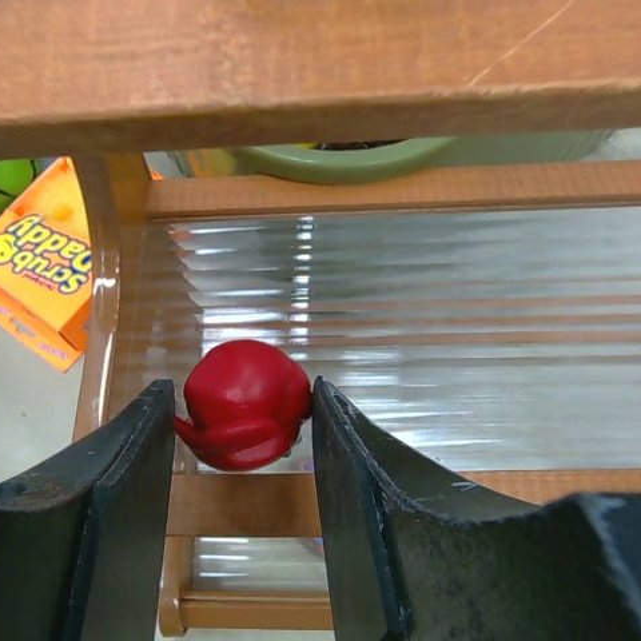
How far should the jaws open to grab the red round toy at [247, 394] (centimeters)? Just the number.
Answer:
3
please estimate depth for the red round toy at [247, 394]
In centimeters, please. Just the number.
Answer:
13
